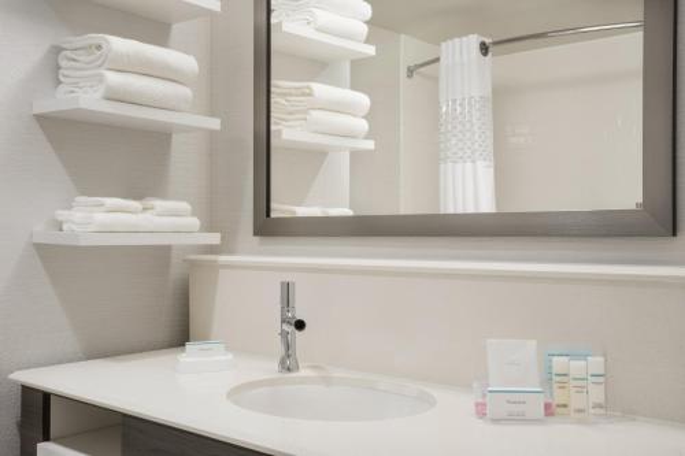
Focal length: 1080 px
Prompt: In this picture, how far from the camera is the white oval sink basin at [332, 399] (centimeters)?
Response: Maybe 225.9 cm.

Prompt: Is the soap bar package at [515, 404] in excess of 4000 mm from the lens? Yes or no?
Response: no

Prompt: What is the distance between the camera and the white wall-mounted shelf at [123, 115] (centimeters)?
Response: 232.4 cm.

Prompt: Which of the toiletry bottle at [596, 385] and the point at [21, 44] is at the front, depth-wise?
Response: It looks like the toiletry bottle at [596, 385] is nearer.

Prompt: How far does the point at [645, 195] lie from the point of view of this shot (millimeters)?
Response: 1980 mm, roughly.

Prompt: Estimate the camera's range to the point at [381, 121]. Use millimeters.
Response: Somewhere near 2347 mm.

